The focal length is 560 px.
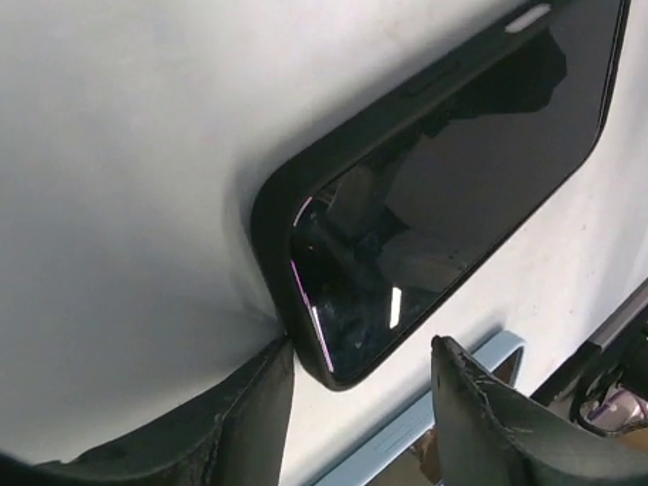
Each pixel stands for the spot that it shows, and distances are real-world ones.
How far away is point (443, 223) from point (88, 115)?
0.097 m

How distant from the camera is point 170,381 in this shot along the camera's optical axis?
127mm

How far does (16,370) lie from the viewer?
0.330 ft

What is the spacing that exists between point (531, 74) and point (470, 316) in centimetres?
11.0

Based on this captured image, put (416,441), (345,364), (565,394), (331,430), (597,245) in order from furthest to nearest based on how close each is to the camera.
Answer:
(565,394), (597,245), (416,441), (331,430), (345,364)

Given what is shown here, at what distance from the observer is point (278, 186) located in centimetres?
11.9

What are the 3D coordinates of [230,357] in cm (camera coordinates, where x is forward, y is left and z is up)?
(13.8, 2.3, -2.9)

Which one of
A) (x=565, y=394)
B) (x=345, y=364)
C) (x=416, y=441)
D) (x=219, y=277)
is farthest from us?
(x=565, y=394)

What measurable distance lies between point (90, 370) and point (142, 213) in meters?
0.034

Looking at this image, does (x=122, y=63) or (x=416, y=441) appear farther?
(x=416, y=441)

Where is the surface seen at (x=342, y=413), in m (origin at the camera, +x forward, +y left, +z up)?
(0.190, -0.006, -0.059)

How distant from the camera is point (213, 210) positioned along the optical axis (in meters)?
0.116

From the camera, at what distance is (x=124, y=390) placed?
0.119m

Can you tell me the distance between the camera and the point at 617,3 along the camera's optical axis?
17.3 cm

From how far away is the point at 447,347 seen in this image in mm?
128

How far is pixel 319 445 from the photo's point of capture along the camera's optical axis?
18.9cm

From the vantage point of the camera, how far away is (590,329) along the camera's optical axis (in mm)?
404

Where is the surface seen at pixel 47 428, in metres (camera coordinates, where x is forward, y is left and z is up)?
(0.110, 0.054, -0.037)

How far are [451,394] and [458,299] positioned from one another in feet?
0.359

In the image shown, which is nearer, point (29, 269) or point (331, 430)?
point (29, 269)

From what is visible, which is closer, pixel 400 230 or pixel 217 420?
pixel 217 420

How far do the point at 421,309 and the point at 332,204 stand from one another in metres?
0.063

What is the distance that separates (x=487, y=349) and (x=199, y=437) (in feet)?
0.634
